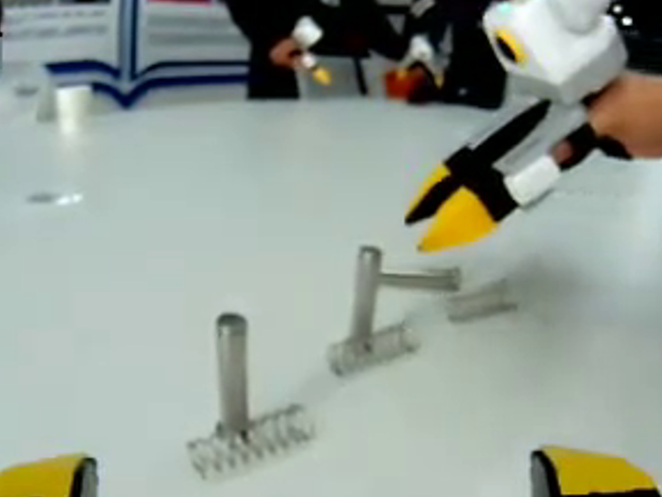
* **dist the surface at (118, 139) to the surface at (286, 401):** 26.5in
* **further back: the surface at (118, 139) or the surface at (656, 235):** the surface at (118, 139)
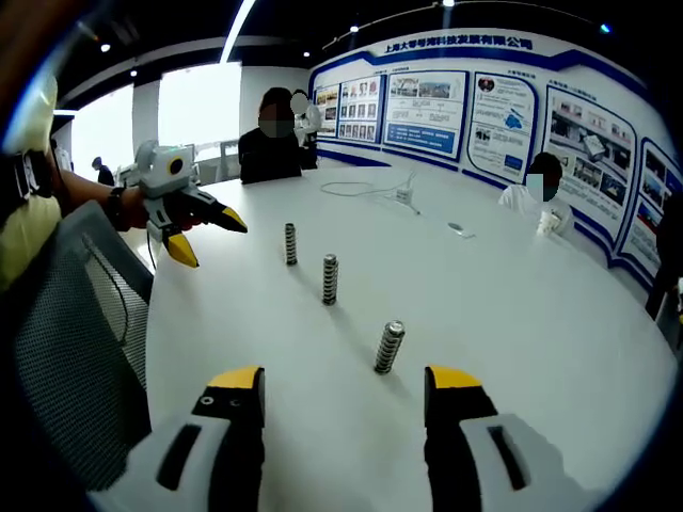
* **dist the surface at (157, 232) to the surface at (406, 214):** 19.3in
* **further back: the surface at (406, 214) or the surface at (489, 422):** the surface at (406, 214)
